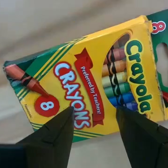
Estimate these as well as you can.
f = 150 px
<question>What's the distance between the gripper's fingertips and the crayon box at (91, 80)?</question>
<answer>2.9 centimetres</answer>
